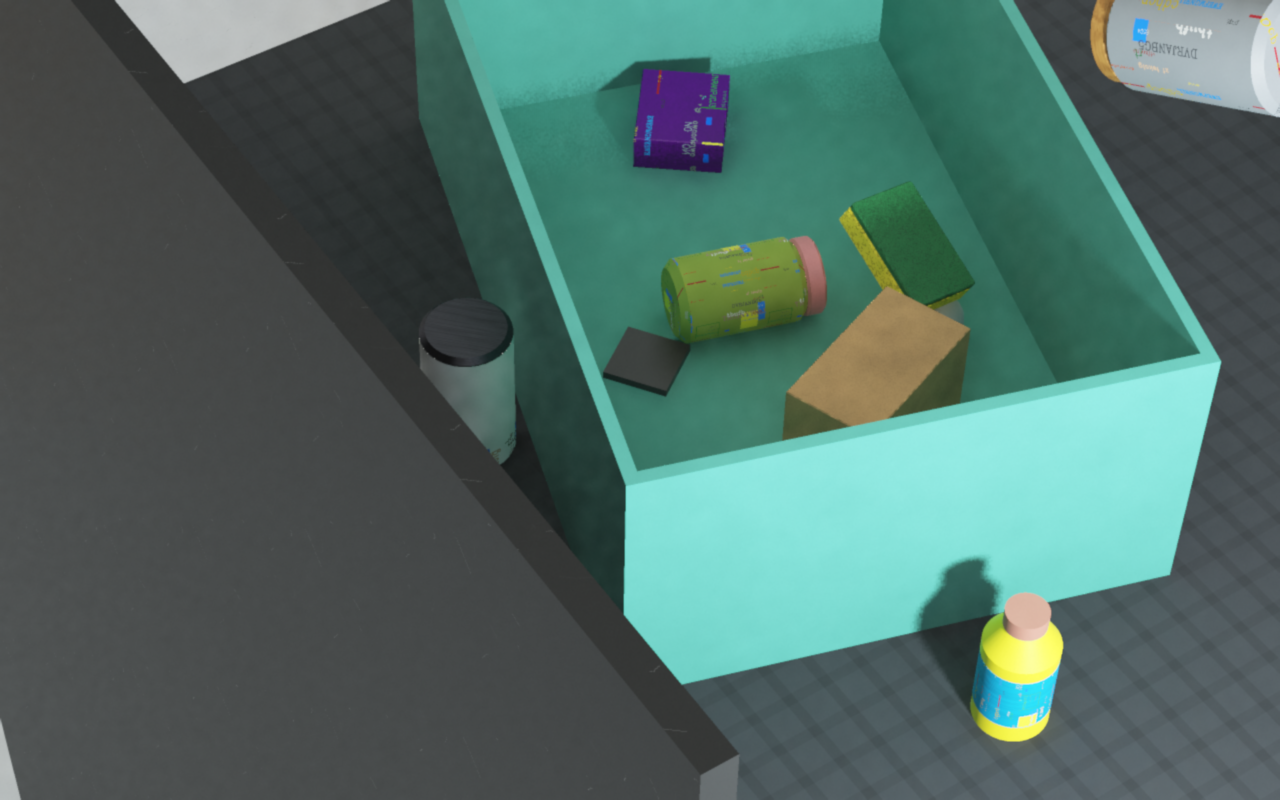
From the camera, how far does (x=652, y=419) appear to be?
2.12 metres

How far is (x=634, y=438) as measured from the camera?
82.99 inches

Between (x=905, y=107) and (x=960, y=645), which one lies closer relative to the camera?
(x=960, y=645)

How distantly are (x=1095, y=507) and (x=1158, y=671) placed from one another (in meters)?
0.13

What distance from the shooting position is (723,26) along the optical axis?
7.701 ft

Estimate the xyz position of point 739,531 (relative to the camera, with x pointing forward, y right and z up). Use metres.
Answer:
(1.858, 0.064, -0.084)

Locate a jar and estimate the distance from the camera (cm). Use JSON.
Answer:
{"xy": [743, 288], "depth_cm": 213.4}

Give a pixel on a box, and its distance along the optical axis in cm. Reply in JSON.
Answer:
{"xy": [681, 121], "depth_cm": 229.2}

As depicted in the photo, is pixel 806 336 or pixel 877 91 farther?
pixel 877 91

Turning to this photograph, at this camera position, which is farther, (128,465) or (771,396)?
(771,396)

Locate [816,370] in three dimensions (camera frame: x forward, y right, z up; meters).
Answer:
(2.033, 0.124, 0.021)

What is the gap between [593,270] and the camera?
7.293ft

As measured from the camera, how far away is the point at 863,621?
6.463 ft

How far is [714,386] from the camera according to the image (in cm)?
214.4

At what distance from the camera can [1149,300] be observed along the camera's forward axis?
194.3 cm

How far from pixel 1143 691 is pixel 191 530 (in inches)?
25.65

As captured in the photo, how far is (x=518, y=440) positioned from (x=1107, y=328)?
0.43 metres

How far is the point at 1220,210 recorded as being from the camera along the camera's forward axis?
2282 millimetres

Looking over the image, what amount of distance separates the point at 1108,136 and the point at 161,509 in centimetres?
88.3
